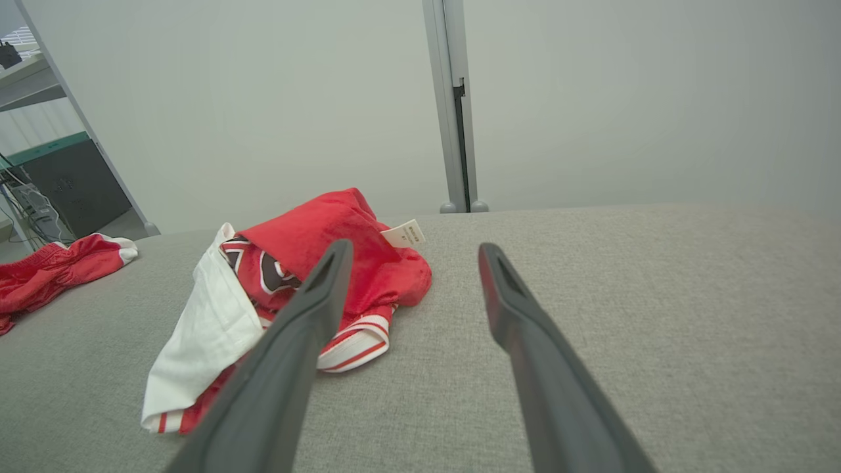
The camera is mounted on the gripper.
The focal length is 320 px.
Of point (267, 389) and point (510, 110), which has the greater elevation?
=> It's point (267, 389).
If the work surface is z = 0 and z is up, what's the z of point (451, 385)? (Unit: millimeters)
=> Its height is 0 millimeters.
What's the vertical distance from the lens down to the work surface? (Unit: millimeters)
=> It's 194 millimeters up.
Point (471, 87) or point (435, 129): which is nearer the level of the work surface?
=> Point (435, 129) is lower.
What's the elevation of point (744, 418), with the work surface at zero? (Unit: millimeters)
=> Its height is 0 millimeters.
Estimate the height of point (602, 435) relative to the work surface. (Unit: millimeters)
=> It's 134 millimeters up.
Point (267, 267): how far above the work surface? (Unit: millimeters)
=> Its height is 86 millimeters.
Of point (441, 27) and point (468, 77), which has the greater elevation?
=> It's point (441, 27).
